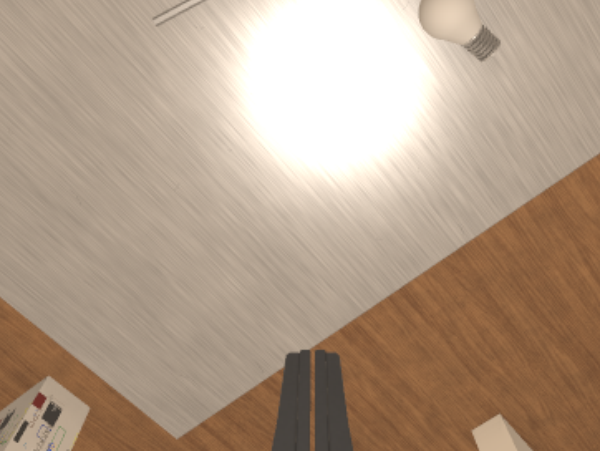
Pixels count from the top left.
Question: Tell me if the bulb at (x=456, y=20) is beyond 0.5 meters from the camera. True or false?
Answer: False.

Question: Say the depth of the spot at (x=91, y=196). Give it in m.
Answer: 0.355 meters.

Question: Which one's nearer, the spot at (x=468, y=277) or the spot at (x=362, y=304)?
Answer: The spot at (x=362, y=304).

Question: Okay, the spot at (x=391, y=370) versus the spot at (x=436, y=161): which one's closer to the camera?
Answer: The spot at (x=436, y=161).

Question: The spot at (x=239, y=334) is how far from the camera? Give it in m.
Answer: 0.410 meters.

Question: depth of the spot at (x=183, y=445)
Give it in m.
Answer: 1.492 meters.

